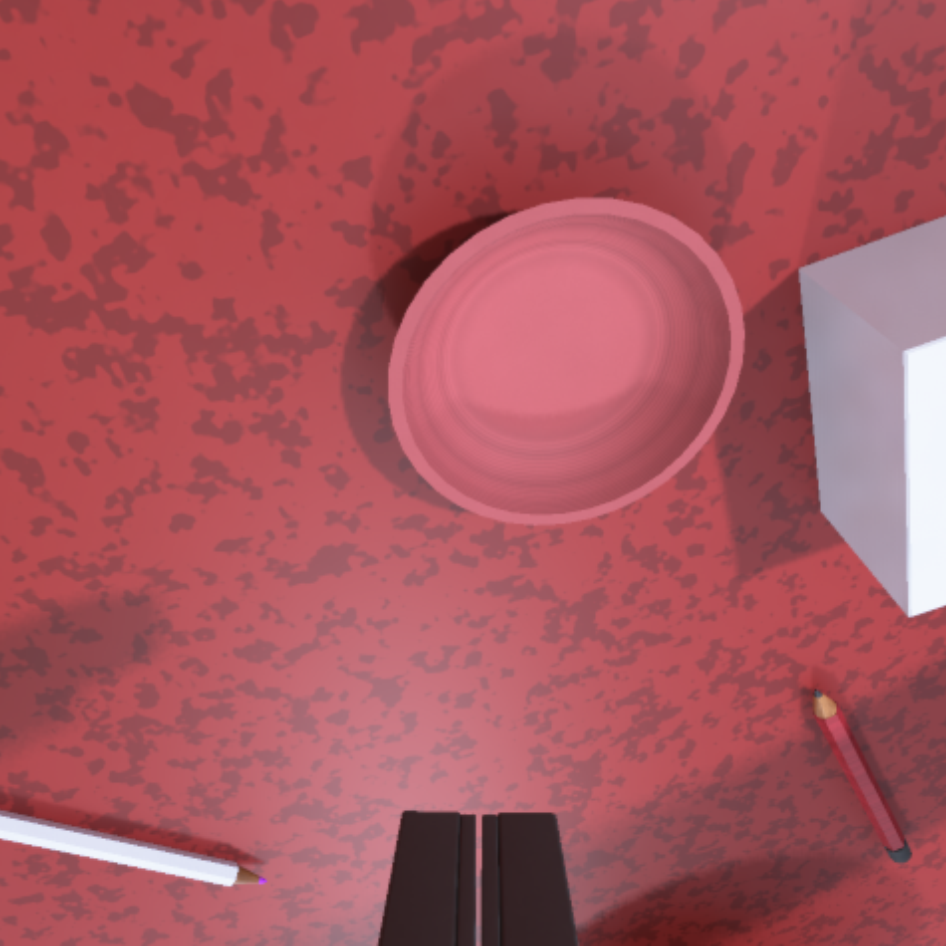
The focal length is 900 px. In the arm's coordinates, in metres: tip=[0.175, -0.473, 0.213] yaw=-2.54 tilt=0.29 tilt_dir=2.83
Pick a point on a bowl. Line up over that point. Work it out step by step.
Bowl: pixel (566, 361)
Spot straight below the gripper: (386, 394)
Error right in the image ≈ 0.041 m
Error up in the image ≈ 0.007 m
Image right, in the arm's axes = (cos(yaw), sin(yaw)) = (cos(-2.54), sin(-2.54)) = (-0.824, -0.566)
Image up, in the arm's axes = (-sin(yaw), cos(yaw)) = (0.566, -0.824)
Move = error right × image right + error up × image up = 0.041 × (-0.824, -0.566) + 0.007 × (0.566, -0.824) = (-0.030, -0.029) m
Target = tip + move = (0.175, -0.473) + (-0.030, -0.029) = (0.145, -0.502) m
Length of the move = √((-0.030)² + (-0.029)²) = 0.042 m
Lined up before moving (within 0.02 m)? 0.042 ≥ 0.02, so no
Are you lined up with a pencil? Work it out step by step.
Pencil: pixel (36, 831)
Spot straight below the gripper: (386, 394)
Error right in the image ≈ -0.109 m
Error up in the image ≈ -0.130 m
Image right, in the arm's axes = (cos(yaw), sin(yaw)) = (cos(-2.54), sin(-2.54)) = (-0.824, -0.566)
Image up, in the arm's axes = (-sin(yaw), cos(yaw)) = (0.566, -0.824)
Move = error right × image right + error up × image up = -0.109 × (-0.824, -0.566) + (-0.130) × (0.566, -0.824) = (0.016, 0.169) m
Target = tip + move = (0.175, -0.473) + (0.016, 0.169) = (0.191, -0.304) m
Length of the move = √(0.016² + 0.169²) = 0.170 m
Lined up (within 0.02 m)? 0.170 ≥ 0.02, so no
